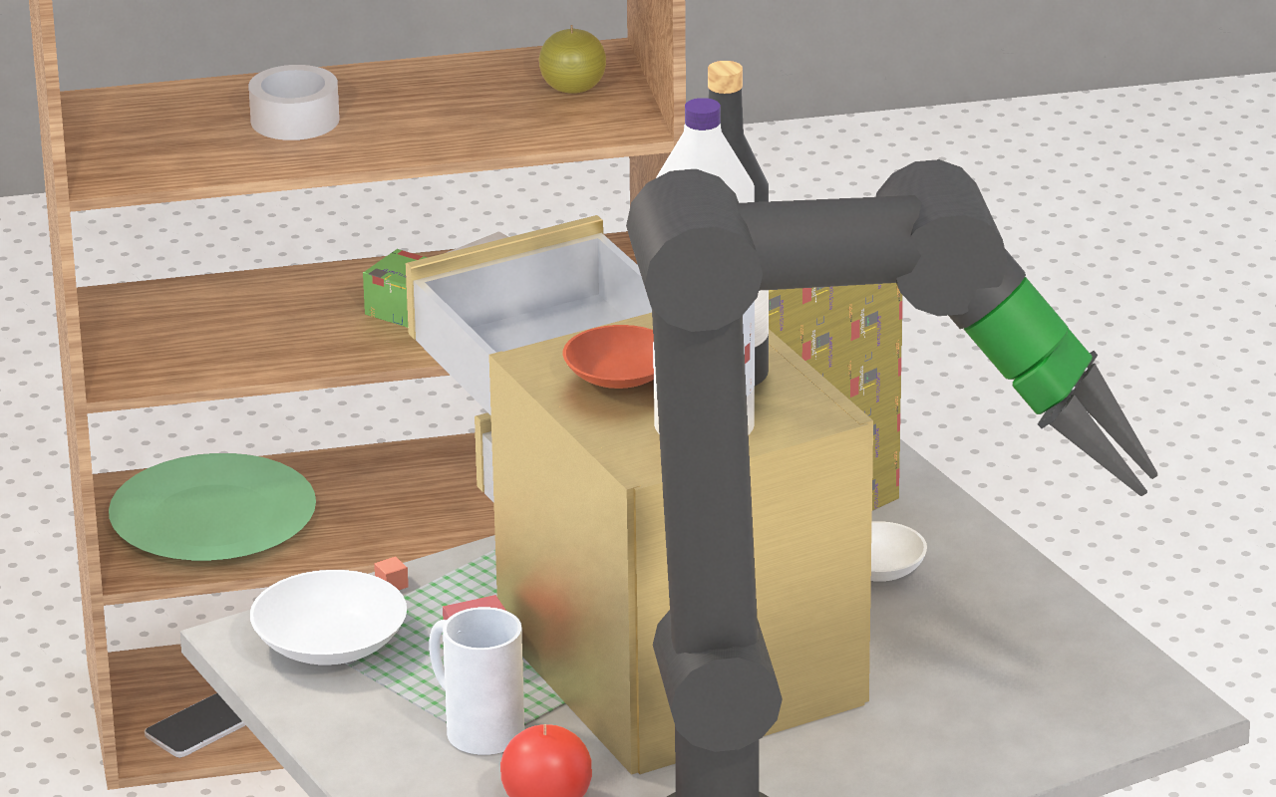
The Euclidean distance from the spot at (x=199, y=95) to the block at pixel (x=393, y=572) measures 1.30 m.
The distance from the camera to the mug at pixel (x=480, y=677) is 4.01 m.
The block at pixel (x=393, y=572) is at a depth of 4.28 m.
